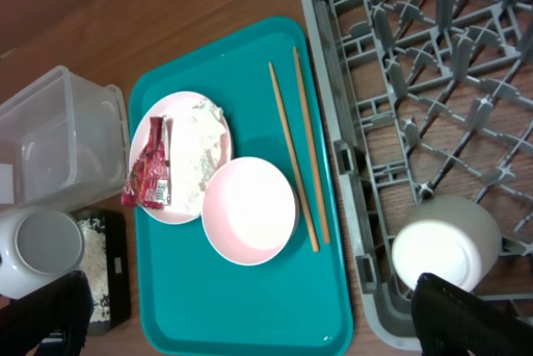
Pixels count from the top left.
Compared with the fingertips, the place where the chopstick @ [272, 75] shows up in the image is higher.
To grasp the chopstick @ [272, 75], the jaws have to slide right.
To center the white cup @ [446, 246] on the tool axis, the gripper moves 13.1 cm to the right and 7.1 cm down.
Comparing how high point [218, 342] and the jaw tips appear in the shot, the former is lower.
